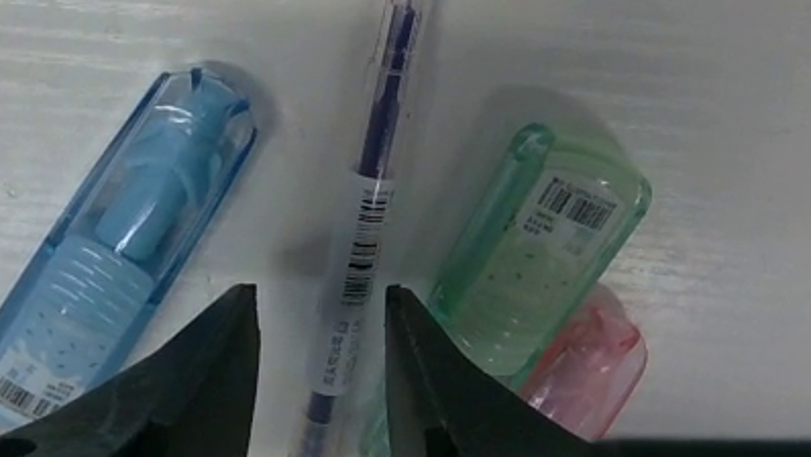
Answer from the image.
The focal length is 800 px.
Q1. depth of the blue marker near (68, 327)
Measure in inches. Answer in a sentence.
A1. The estimated depth of the blue marker near (68, 327) from the camera is 5.9 in.

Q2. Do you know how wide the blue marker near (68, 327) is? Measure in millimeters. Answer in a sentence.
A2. In reality, the blue marker near (68, 327) is 23 mm wide.

